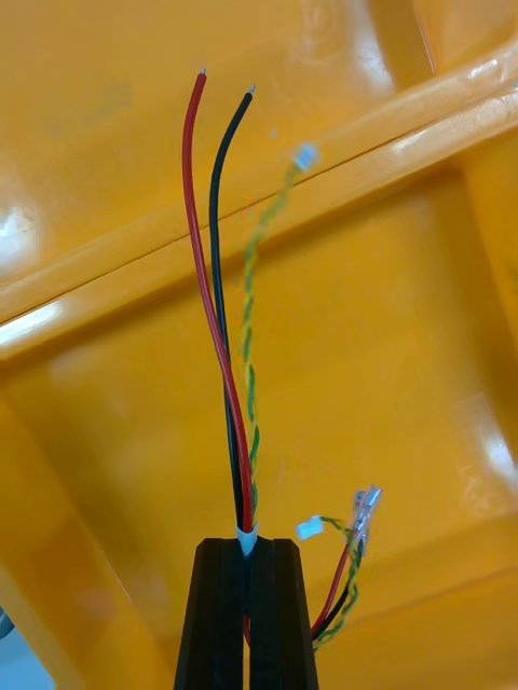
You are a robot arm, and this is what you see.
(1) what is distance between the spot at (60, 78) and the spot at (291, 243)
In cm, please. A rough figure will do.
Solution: As the crow flies, the spot at (60, 78) to the spot at (291, 243) is 15 cm.
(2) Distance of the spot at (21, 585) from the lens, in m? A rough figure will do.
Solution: Relative to the camera, the spot at (21, 585) sits at a depth of 0.22 m.
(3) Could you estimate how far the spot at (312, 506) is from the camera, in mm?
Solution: The distance between the lens and the spot at (312, 506) is 283 mm.
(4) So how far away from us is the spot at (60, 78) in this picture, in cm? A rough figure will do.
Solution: The spot at (60, 78) is at a depth of 22 cm.
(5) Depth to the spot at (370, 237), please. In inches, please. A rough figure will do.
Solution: The estimated depth of the spot at (370, 237) from the camera is 10 in.
